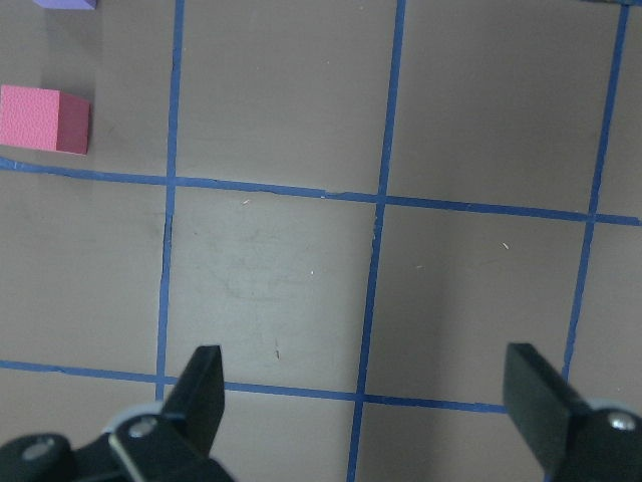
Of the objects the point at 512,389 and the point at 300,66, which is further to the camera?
the point at 300,66

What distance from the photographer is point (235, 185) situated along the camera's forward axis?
1.570 feet

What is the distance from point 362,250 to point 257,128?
16.6 cm

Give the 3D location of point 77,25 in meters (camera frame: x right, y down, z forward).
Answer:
(-0.246, -0.213, 0.458)

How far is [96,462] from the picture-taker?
0.307 ft

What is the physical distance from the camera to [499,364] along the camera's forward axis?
506mm

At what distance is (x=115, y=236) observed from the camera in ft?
1.593

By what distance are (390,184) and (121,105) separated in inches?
11.16

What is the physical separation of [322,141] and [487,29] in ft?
0.648

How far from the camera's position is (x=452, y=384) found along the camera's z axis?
20.03 inches

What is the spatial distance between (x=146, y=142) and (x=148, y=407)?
27.8 centimetres

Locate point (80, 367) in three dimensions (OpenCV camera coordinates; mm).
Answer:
(-266, 138, 504)

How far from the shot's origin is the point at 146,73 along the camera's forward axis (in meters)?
0.464

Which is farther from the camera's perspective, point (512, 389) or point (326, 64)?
point (326, 64)

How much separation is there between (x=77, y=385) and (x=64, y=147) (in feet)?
0.846

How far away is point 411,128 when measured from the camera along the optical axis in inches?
18.56

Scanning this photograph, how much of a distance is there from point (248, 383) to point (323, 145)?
0.268 metres

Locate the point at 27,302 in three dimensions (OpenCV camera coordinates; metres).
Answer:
(-0.318, 0.067, 0.494)

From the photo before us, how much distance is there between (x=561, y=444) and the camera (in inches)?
4.07

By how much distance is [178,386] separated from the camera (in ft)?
0.373
